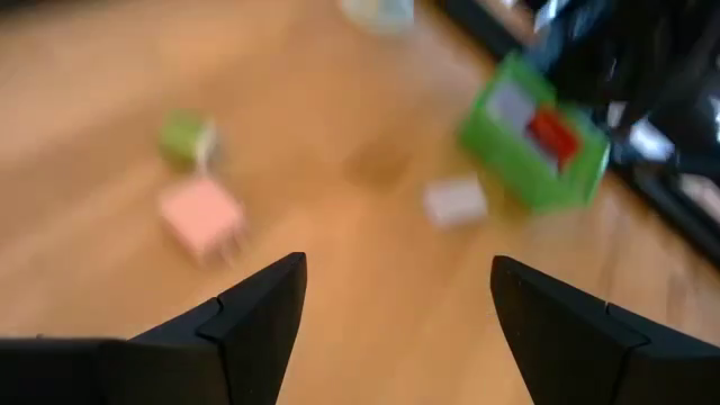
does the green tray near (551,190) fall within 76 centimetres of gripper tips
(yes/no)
yes

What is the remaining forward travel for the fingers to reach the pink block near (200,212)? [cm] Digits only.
12.4

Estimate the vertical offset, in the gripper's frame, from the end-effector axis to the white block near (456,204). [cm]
5.9 down

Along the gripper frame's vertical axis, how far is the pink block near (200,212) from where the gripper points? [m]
0.029 down

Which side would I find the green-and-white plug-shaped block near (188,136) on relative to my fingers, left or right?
left

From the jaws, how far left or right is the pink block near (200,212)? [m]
0.116 to the left

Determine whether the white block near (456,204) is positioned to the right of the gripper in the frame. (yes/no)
yes

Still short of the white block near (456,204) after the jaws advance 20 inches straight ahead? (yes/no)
no

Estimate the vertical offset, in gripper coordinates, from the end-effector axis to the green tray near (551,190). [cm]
5.3 down

